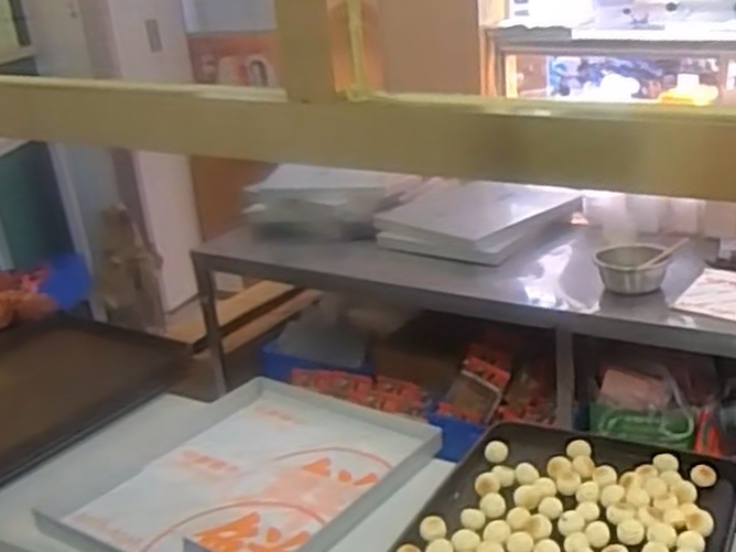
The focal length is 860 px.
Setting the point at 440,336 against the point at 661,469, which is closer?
the point at 661,469

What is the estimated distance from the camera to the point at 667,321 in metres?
1.912

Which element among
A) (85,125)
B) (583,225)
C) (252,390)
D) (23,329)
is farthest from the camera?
(583,225)

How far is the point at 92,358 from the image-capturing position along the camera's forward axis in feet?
5.590

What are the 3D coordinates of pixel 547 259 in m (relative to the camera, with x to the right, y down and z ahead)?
(0.513, -0.048, 2.413)

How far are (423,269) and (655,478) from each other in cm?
134.2

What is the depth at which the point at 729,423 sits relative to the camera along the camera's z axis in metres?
2.199

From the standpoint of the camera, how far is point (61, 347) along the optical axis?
176.2 centimetres

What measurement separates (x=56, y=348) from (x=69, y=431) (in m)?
0.362

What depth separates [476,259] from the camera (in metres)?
2.399

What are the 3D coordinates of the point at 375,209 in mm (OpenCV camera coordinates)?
(27, -208, 2736)

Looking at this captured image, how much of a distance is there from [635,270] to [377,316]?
1146 millimetres

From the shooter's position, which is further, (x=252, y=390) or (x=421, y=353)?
(x=421, y=353)

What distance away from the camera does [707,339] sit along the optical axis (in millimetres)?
1851

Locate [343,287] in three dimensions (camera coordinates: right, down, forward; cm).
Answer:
(-6.9, 3.3, 254.1)

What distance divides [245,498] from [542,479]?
438 millimetres

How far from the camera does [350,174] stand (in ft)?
9.013

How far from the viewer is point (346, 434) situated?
1411 mm

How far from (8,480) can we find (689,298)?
1.505 metres

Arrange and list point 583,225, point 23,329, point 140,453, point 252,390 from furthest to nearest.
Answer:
1. point 583,225
2. point 23,329
3. point 252,390
4. point 140,453

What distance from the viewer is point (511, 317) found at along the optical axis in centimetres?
212.0

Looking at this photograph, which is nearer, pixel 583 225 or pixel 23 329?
pixel 23 329

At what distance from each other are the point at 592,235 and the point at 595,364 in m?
0.526
